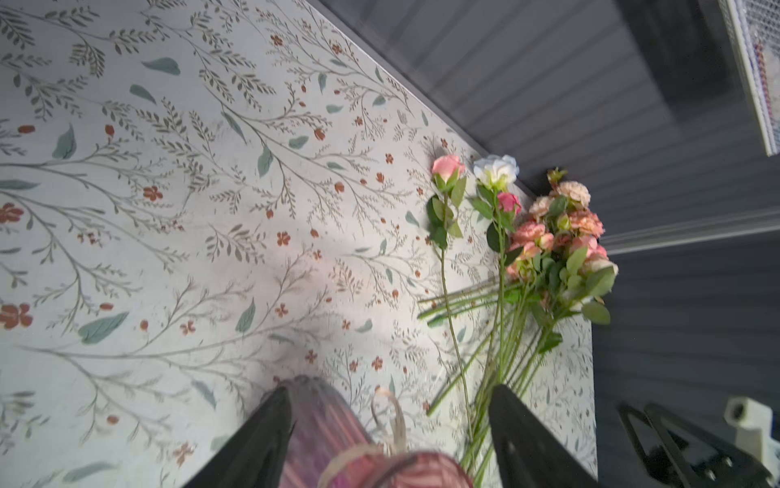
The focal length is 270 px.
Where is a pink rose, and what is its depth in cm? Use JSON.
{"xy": [448, 163], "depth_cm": 46.8}
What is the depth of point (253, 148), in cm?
33.0
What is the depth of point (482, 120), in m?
0.581
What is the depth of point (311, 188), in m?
0.362
